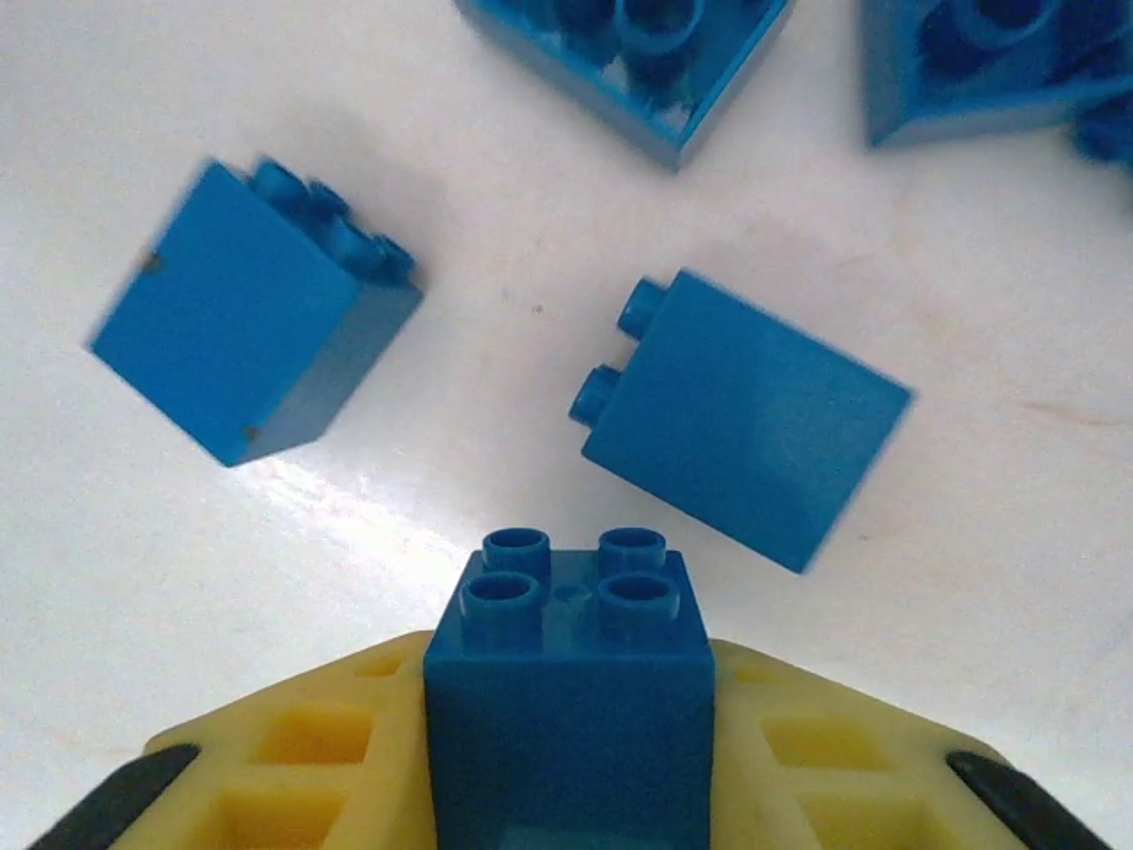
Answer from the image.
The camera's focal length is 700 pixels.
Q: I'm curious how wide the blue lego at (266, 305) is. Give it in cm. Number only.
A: 4.0
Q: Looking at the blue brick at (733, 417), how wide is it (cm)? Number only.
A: 3.8
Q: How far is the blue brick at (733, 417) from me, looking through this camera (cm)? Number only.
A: 10.2
